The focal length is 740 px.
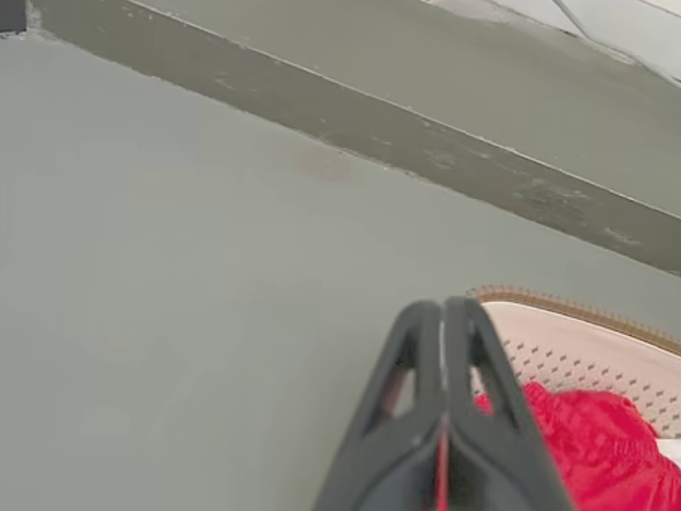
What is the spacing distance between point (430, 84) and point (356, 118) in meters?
0.097

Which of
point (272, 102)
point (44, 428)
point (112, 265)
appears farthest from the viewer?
point (272, 102)

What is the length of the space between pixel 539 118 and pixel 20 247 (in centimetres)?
54.2

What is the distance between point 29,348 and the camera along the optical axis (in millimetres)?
560

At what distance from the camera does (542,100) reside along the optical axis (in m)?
0.841

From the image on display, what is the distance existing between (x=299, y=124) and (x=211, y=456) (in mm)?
384

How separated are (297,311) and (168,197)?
0.541ft

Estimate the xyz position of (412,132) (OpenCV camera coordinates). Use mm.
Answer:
(76, -130, 764)

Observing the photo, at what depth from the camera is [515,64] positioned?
87.8 centimetres

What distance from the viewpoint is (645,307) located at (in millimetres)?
752

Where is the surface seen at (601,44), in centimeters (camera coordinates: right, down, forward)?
(36.0, -29.4, 98.6)

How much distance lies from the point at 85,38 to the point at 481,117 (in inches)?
16.50

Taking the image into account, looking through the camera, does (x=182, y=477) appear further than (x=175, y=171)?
No

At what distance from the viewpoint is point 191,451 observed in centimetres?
53.7

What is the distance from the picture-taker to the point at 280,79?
762 millimetres

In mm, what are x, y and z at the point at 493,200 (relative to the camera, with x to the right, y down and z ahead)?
(169, -61, 794)

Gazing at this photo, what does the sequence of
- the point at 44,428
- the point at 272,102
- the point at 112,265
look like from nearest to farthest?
1. the point at 44,428
2. the point at 112,265
3. the point at 272,102

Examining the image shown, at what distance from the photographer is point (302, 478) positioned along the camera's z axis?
539 mm

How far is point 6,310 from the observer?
0.577 meters

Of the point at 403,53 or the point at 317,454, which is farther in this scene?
the point at 403,53

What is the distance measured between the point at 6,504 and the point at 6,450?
39mm

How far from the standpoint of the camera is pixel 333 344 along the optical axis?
2.062ft

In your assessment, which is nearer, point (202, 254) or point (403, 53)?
point (202, 254)
